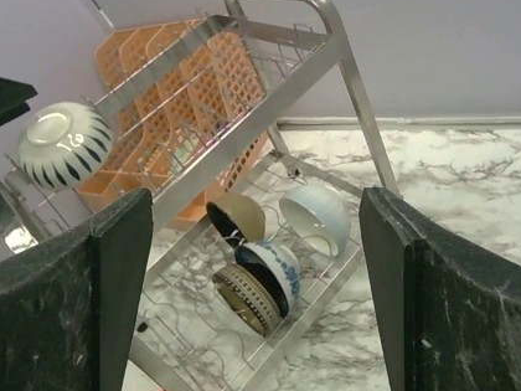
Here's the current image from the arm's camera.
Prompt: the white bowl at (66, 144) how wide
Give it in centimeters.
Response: I'd say 10.4 cm.

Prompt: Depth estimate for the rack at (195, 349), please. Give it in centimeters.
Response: 74.8 cm or so.

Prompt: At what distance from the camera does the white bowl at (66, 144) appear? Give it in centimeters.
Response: Approximately 54.8 cm.

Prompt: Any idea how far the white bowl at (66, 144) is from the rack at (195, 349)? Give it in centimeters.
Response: Close to 39.3 cm.

